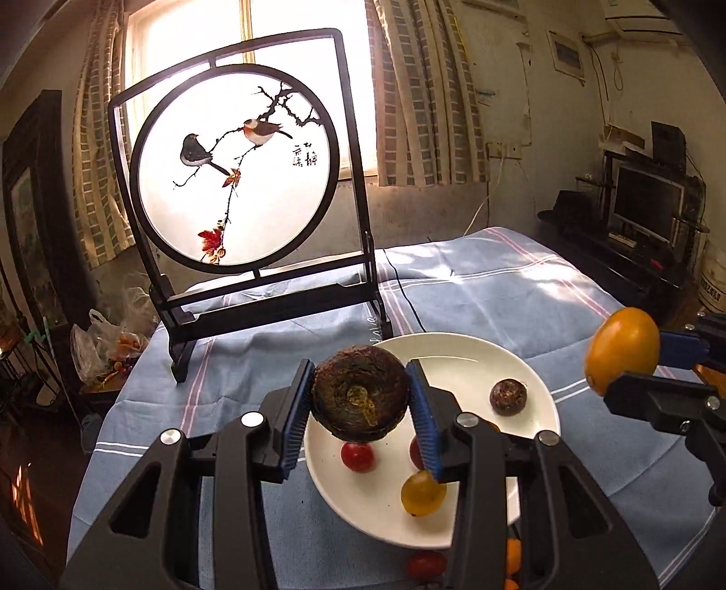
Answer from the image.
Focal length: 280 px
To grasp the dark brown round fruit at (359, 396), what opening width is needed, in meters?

0.039m

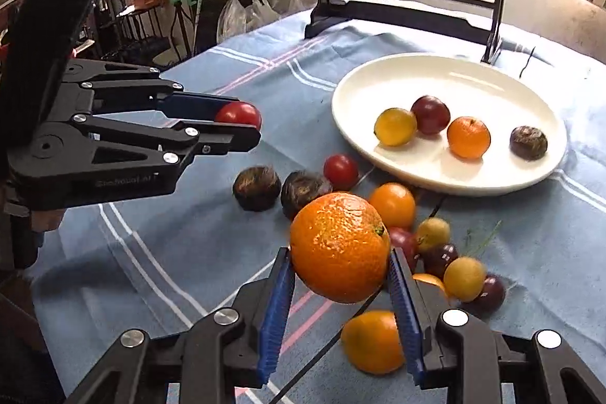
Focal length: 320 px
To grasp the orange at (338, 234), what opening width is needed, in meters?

0.037m

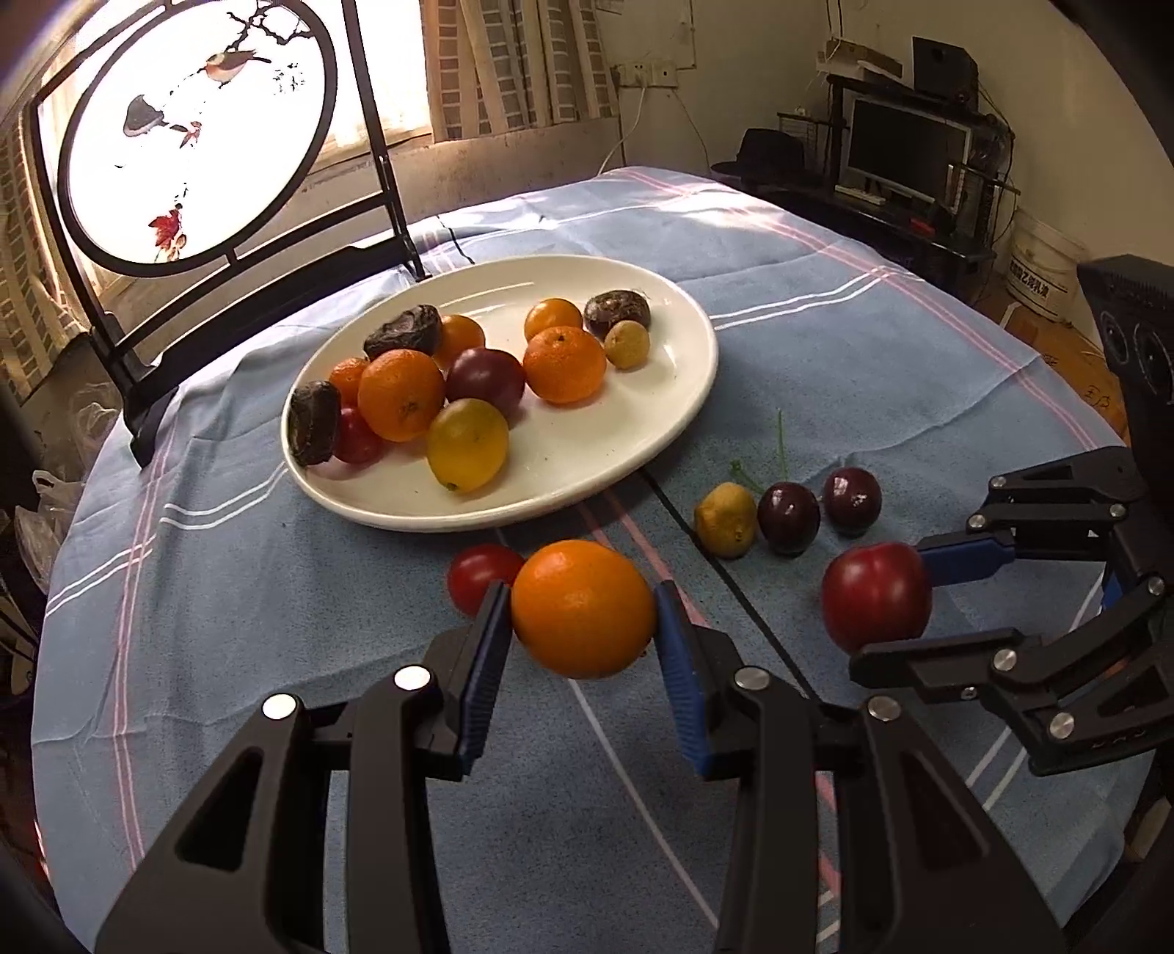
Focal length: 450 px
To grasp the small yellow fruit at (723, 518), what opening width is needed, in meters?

0.024m

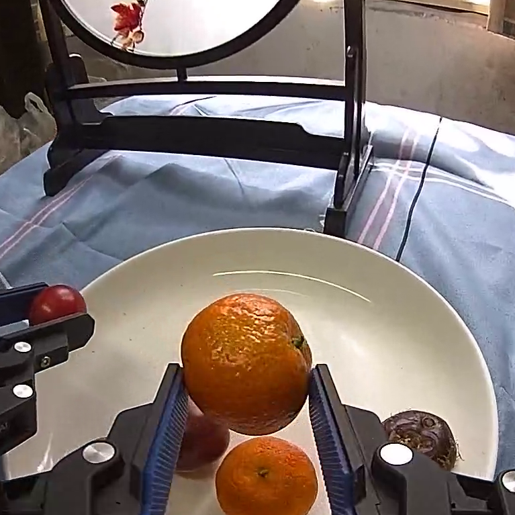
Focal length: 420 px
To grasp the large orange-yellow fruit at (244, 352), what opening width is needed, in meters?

0.037m

